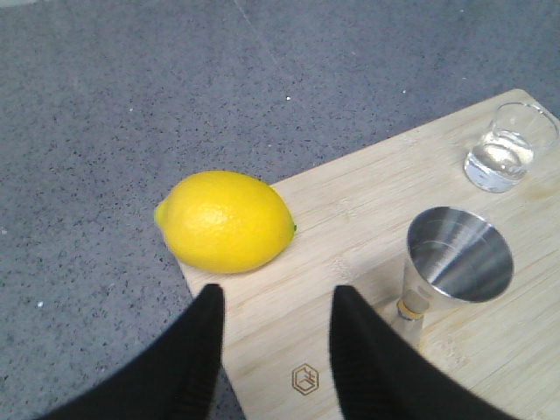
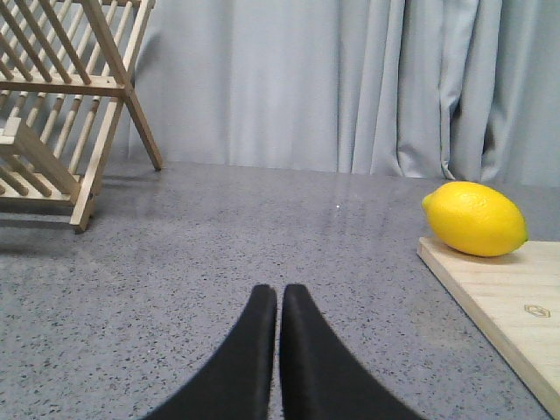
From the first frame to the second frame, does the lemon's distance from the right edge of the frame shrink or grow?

shrink

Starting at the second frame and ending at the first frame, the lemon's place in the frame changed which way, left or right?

left

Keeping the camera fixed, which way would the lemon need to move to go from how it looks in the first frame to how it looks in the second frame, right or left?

right

